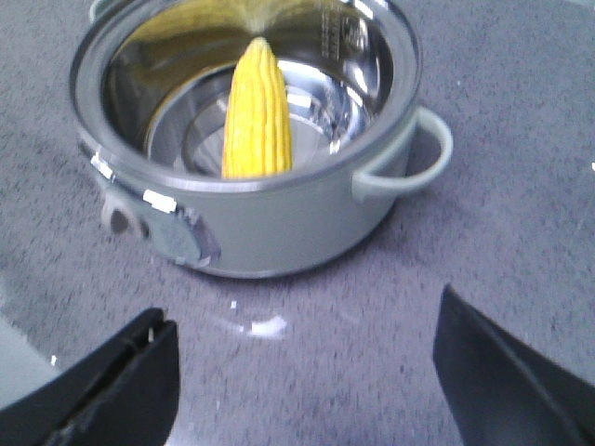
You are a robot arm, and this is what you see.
### Depth reading at point <144, 203> (inches)? Round it. Write numbers in words.
Eleven inches

### Depth reading at the open pot at <288, 223> (inches)? Round it. Write numbers in words.
Eleven inches

### Depth reading at point <189, 41> (inches)? Round it. Write numbers in words.
Fifteen inches

### Depth reading at point <89, 34> (inches)? Round it. Write numbers in words.
Thirteen inches

### Depth reading at point <541, 227> (inches)? Round it. Write numbers in words.
Fifteen inches

